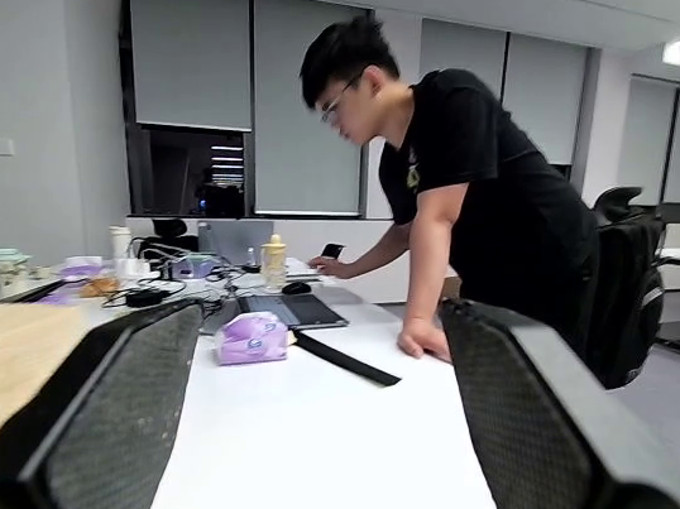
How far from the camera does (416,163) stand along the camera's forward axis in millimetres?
910

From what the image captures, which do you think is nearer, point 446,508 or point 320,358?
point 446,508

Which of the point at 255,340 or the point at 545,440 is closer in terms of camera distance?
the point at 545,440

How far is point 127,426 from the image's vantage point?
0.07 m

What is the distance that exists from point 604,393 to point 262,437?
43.6cm

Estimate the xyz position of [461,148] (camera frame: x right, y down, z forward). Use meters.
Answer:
(0.256, -0.222, 0.835)

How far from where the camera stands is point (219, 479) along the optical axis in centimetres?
35.6

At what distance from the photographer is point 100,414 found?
59 mm

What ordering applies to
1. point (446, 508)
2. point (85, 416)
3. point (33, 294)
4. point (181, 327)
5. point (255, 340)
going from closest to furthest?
point (85, 416), point (181, 327), point (446, 508), point (255, 340), point (33, 294)

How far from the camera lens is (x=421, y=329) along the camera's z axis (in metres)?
0.72

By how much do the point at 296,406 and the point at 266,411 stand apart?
4.2 cm

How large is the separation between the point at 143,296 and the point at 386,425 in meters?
0.86

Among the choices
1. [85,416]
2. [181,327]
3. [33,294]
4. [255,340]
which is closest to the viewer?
[85,416]

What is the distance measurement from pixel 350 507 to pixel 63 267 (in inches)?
50.61

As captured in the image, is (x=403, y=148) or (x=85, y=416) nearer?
(x=85, y=416)

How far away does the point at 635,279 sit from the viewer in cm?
120.4

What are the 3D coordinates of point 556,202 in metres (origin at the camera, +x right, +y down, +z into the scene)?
(0.495, -0.116, 0.902)

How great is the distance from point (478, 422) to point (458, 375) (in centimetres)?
1.3

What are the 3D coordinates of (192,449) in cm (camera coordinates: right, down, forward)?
(-16.3, 21.5, 40.5)

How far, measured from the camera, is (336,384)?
57.3 centimetres

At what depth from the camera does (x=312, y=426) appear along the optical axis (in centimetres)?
45.6

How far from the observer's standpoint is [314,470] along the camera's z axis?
1.226 ft
